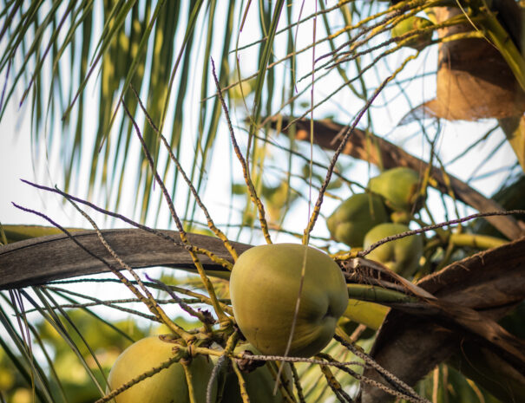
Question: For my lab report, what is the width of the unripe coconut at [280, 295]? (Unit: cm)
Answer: Somewhere near 19.8 cm.

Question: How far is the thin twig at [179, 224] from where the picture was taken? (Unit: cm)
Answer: Roughly 166.3 cm.

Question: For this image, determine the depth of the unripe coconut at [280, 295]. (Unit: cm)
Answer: Around 156.5 cm.

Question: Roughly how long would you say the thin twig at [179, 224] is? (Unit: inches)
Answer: 17.6 in end to end.

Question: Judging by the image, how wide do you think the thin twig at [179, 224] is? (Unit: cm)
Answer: About 1.0 cm, judging by the image.

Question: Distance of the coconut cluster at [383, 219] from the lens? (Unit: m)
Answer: Its depth is about 2.882 m.

